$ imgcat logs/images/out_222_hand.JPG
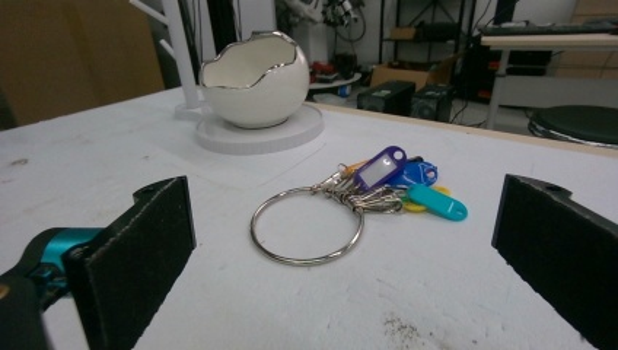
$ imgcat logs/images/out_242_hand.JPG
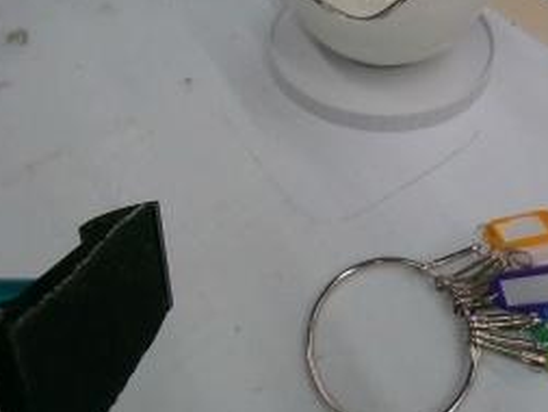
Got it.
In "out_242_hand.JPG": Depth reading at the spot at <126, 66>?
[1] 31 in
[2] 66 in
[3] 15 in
3

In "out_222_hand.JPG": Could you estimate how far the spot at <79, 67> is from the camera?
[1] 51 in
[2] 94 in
1

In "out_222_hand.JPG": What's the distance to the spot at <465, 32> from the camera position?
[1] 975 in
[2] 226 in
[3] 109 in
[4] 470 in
3

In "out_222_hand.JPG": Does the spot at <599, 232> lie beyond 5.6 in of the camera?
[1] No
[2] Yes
1

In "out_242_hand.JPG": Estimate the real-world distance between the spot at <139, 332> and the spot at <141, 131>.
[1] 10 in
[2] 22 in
1

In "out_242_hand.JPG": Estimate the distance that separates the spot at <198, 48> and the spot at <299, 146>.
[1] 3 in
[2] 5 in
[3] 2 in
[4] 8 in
2

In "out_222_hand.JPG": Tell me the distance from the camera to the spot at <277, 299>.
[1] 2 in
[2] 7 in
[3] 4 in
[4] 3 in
2

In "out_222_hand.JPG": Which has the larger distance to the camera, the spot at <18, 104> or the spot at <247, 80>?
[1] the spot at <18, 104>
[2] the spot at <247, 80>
1

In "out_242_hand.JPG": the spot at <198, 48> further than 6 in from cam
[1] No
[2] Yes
2

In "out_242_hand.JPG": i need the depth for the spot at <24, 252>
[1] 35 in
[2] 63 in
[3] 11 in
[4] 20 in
3

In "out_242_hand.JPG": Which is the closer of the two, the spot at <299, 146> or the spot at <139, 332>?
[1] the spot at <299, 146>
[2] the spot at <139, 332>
2

